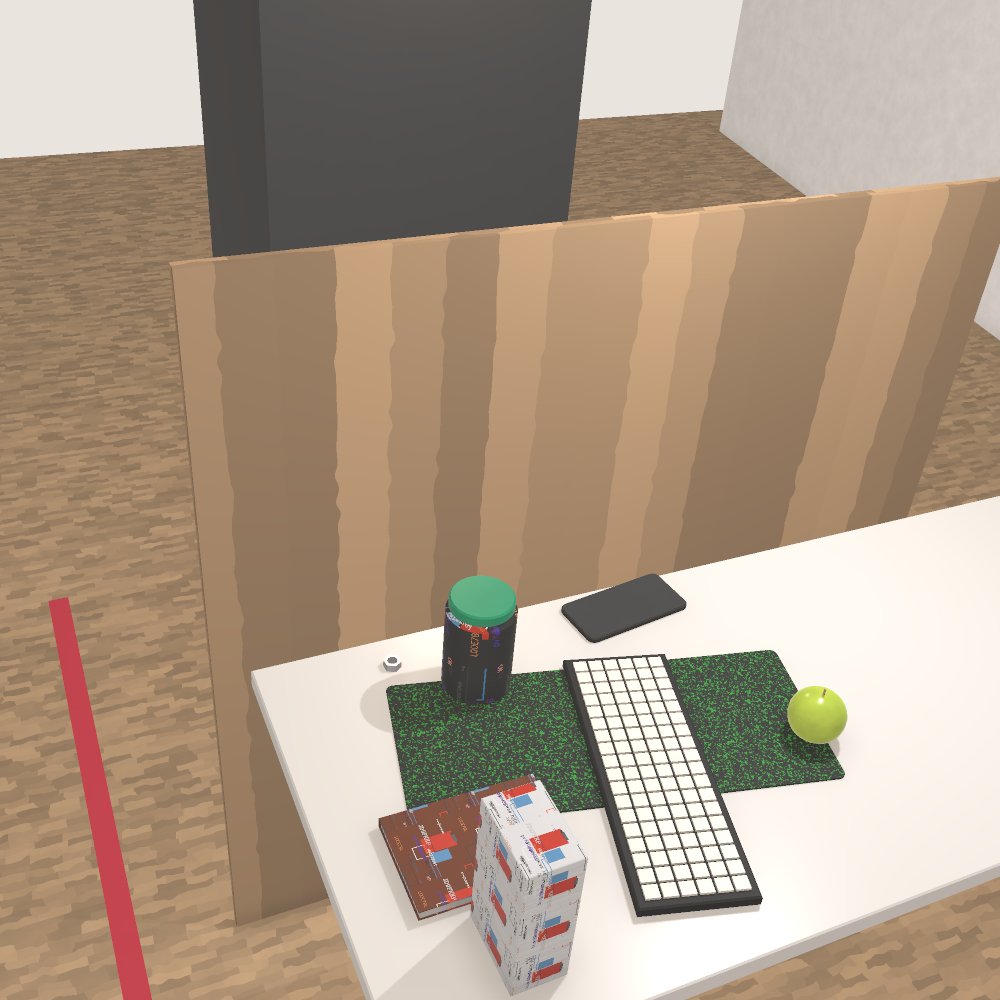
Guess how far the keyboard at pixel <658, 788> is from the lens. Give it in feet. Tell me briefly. Estimated at 4.2 feet.
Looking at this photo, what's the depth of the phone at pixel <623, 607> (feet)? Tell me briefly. 5.0 feet from the camera.
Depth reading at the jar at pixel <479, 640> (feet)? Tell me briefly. Maybe 4.3 feet.
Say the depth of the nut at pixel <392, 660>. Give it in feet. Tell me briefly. Somewhere near 4.7 feet.
